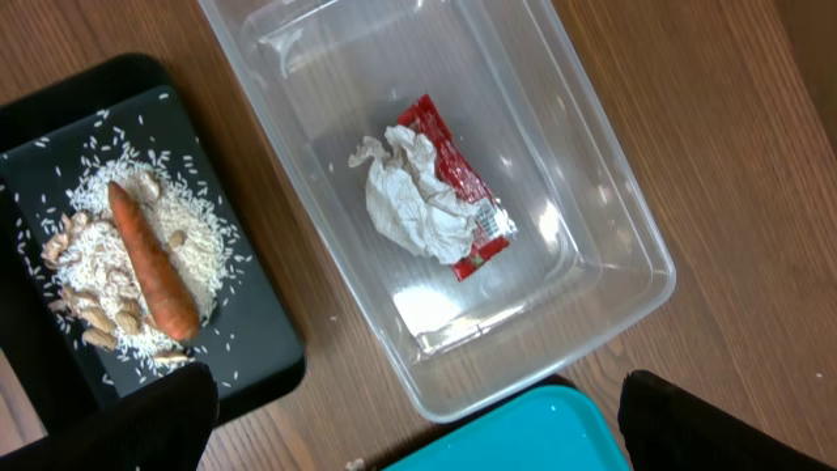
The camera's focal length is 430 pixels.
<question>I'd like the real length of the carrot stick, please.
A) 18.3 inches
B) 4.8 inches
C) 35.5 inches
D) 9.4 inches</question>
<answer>B</answer>
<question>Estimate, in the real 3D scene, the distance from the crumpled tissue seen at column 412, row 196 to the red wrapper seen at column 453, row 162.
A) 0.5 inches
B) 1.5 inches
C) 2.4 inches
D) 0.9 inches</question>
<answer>B</answer>
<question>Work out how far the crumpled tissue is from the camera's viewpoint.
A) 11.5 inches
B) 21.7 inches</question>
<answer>A</answer>
